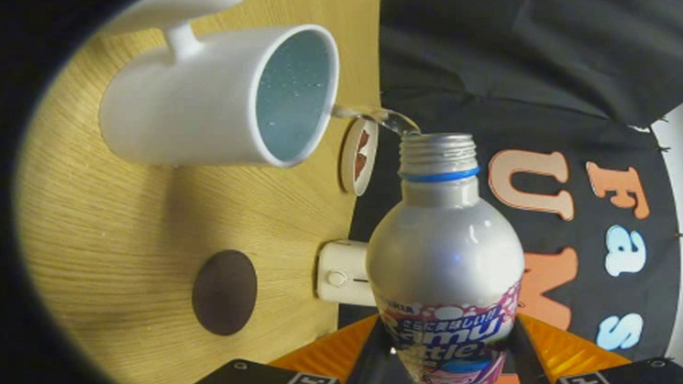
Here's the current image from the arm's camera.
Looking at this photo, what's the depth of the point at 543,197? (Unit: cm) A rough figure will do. 77 cm
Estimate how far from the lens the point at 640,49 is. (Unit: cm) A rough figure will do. 45 cm
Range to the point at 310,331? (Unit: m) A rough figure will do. 0.51 m
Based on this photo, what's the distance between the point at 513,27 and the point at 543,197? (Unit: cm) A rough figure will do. 60 cm
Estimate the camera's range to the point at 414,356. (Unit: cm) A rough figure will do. 11 cm
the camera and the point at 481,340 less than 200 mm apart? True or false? true
